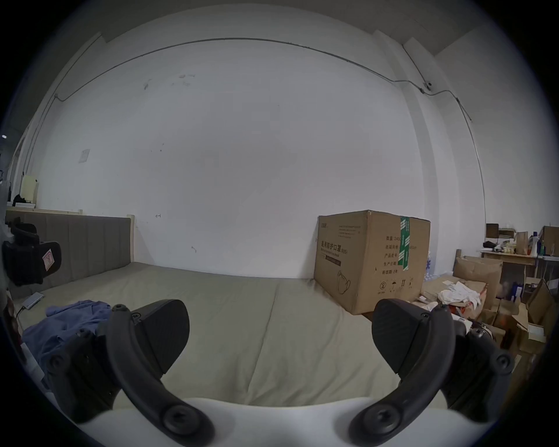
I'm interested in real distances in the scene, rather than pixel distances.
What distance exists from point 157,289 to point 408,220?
4.423 ft

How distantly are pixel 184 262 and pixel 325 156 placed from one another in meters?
1.397

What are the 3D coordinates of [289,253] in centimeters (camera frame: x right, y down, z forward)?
(7.9, 22.5, 121.6)

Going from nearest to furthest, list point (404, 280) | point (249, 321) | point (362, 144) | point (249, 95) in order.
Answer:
point (249, 321)
point (404, 280)
point (249, 95)
point (362, 144)

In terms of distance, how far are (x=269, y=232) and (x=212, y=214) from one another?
16.98 inches

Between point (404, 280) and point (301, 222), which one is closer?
point (404, 280)

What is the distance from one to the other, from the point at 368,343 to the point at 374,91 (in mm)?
2436

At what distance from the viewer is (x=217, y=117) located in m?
1.126

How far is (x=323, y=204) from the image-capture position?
1.259m

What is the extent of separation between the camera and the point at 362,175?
1318 mm

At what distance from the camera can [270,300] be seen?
0.785 meters

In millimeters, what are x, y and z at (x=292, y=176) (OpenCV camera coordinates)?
(102, -357, 1220)

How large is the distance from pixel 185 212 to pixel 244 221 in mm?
462

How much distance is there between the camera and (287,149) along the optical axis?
1215 millimetres

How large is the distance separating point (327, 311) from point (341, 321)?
9.9cm

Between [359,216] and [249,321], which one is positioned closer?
[249,321]

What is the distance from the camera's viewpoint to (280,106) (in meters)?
1.208

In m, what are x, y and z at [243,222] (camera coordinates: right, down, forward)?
(-0.253, -0.011, 1.164)

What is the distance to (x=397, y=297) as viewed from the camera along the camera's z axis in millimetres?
677

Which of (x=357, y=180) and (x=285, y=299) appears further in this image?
(x=357, y=180)

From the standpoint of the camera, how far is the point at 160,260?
3.456 feet

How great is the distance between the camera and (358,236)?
71.2 cm

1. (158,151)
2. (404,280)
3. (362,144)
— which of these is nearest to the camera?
(404,280)
